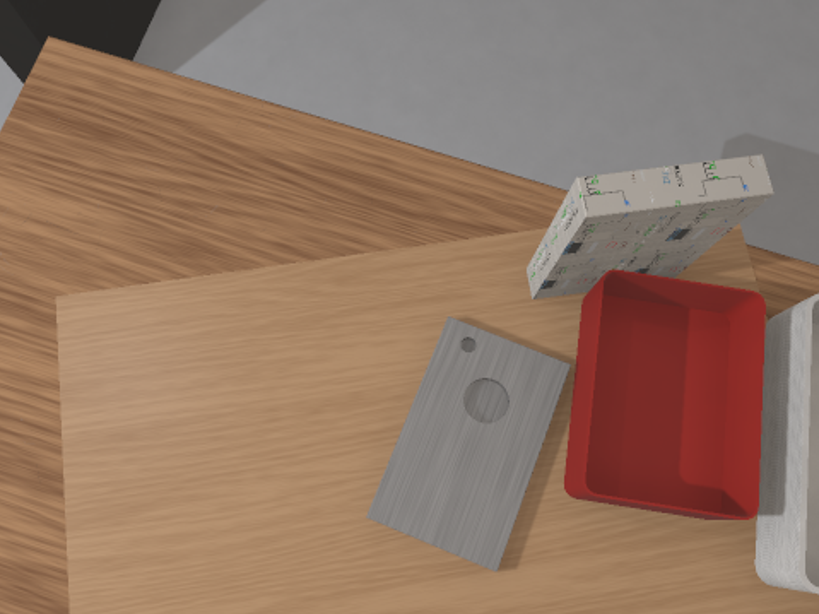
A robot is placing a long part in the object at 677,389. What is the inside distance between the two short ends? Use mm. 168 millimeters
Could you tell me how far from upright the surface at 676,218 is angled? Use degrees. 0 deg
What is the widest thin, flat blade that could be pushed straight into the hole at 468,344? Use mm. 13 millimeters
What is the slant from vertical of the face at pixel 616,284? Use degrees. 0 deg
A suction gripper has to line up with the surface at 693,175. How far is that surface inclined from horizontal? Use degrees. 0 deg
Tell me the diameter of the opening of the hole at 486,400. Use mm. 36 millimeters
